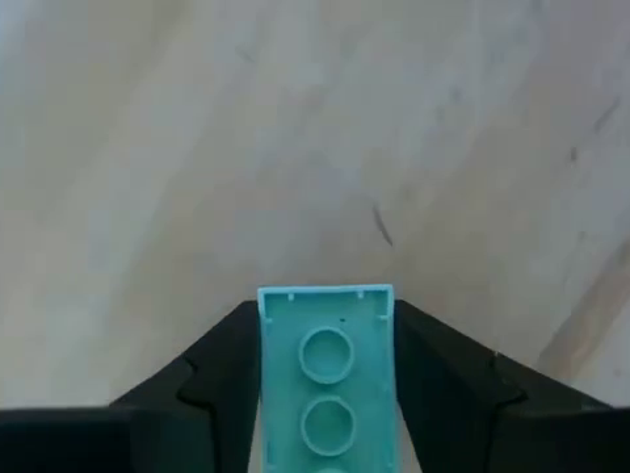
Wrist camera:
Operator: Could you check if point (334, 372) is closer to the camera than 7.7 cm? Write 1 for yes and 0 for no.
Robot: 0
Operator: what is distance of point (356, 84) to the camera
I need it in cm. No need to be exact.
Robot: The depth is 13 cm.
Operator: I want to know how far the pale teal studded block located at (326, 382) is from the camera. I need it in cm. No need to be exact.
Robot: I'd say 9 cm.
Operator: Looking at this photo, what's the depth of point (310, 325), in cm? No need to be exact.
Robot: The depth is 10 cm.
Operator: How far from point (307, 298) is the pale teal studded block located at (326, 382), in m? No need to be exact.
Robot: Approximately 0.02 m.
